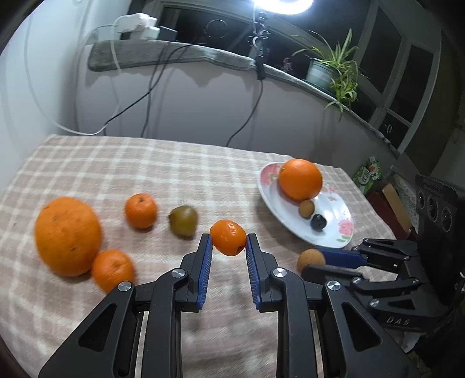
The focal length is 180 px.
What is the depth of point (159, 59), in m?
0.310
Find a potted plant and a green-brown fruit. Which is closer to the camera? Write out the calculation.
Potted plant: at (336, 84), depth ~ 36.0 cm
Green-brown fruit: at (183, 217), depth ~ 17.4 cm
Comparison: 17.4 < 36.0
Answer: green-brown fruit
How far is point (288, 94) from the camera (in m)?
0.445
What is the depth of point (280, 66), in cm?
96.4
